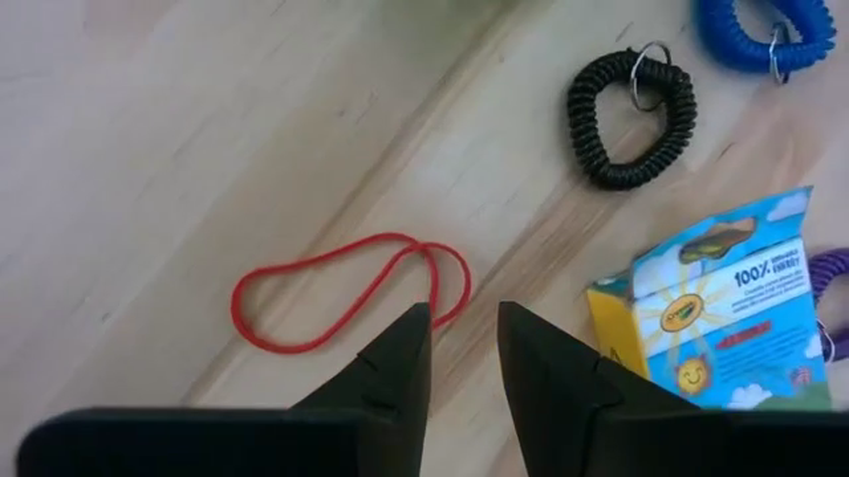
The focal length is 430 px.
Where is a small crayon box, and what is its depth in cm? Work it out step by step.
Position in the image: (724, 308)
Edges: (592, 316), (813, 298)
Size in the image = sqrt((813 - 592)^2 + (316 - 298)^2) = 222 px
Real size ≈ 7.8 cm
Depth = focal length * real size / size in the image = 430 * 7.8 / 222 = 15.1 cm
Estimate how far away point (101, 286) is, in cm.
13.0
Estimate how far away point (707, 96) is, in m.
0.168
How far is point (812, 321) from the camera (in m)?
0.154
